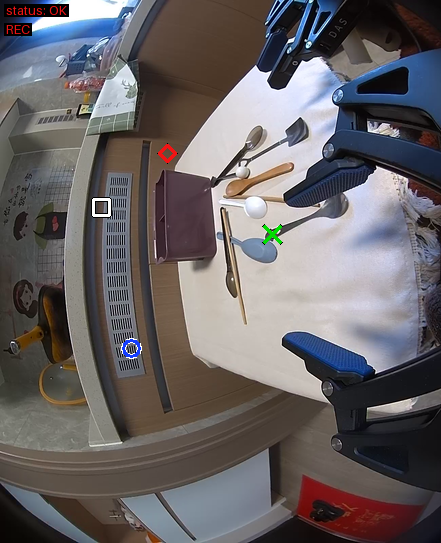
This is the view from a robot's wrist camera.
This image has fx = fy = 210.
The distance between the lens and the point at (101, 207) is 494mm.
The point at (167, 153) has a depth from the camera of 623mm.
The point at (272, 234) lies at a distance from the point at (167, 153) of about 563mm.
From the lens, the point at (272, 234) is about 287mm away.
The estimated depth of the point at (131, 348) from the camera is 485mm.
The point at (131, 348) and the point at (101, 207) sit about 398mm from each other.
